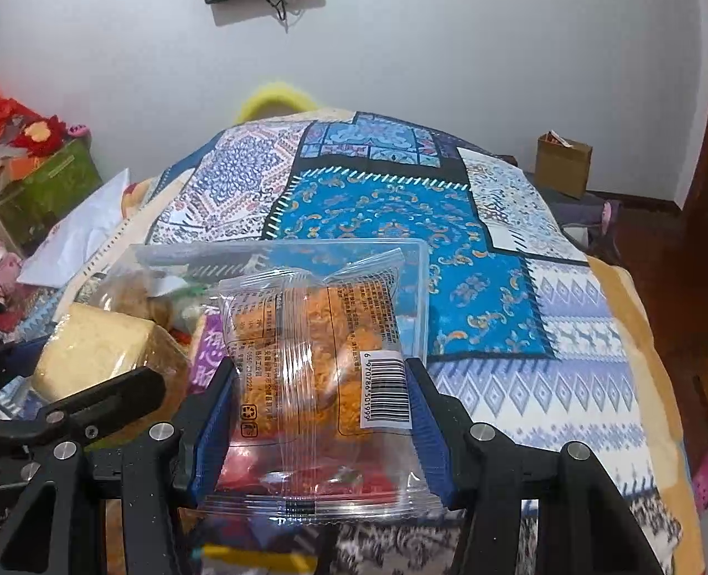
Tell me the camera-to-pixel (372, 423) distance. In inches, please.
4.4 inches.

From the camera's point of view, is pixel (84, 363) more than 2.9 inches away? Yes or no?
Yes.

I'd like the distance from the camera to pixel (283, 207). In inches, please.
14.5 inches.

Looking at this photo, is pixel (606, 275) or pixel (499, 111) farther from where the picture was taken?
Pixel (499, 111).

